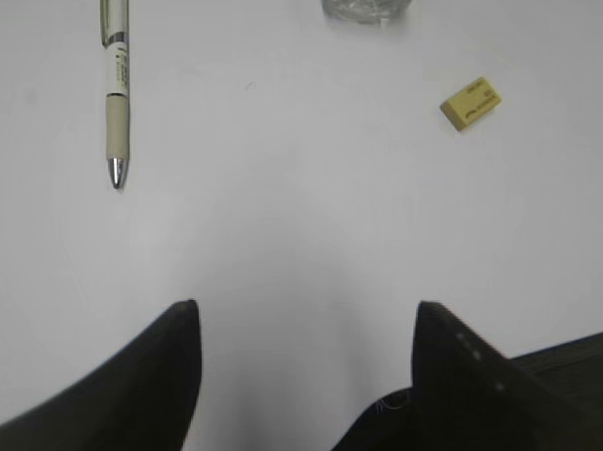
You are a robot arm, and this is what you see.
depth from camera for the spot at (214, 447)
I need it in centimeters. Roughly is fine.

26cm

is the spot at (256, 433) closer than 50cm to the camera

yes

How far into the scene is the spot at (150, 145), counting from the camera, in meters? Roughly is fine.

0.28m

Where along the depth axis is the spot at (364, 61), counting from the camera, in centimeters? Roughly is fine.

32cm

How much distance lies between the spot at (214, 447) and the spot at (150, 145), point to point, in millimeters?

169mm

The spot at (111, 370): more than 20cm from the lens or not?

no

